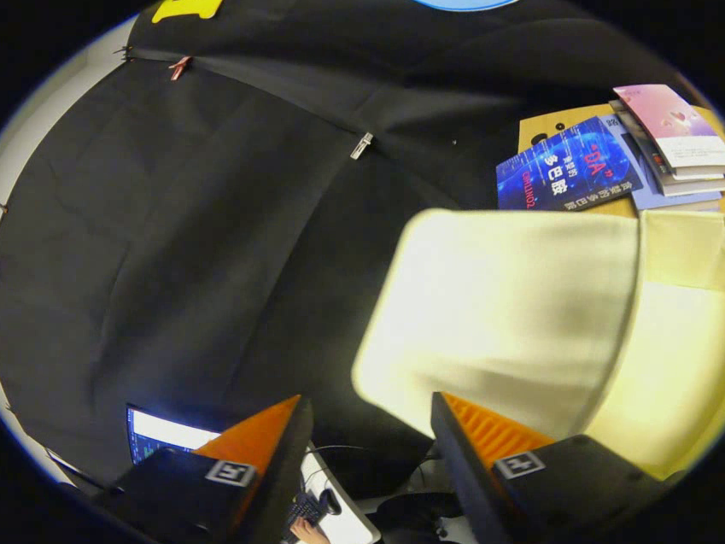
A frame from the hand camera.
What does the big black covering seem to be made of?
fabric
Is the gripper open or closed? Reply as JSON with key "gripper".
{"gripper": "open"}
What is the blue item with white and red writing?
a book
Tell me the distance between the camera and the spot at pixel (421, 158). Answer in cm.
77
Is the spot at pixel (594, 209) less than 70 centimetres from the camera?
yes
Does the table at (542, 125) appear deeper in the image than the spot at pixel (381, 77)?
no
